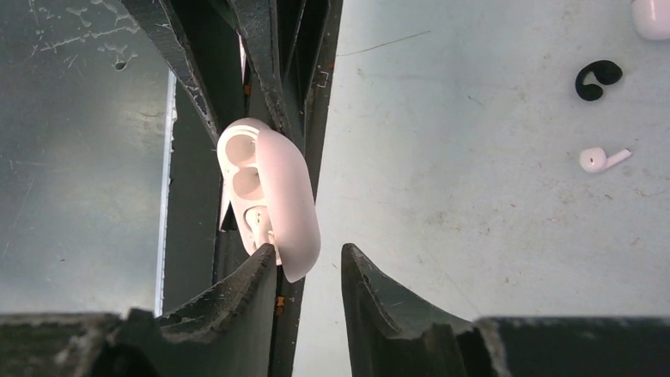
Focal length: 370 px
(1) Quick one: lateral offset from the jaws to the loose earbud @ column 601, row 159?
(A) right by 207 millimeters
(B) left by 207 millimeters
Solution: (A)
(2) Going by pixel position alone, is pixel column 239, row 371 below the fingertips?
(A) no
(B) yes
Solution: (B)
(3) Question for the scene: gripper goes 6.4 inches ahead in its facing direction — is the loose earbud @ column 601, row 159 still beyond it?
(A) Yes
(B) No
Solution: (B)
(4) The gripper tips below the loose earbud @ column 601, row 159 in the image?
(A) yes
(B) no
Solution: (A)
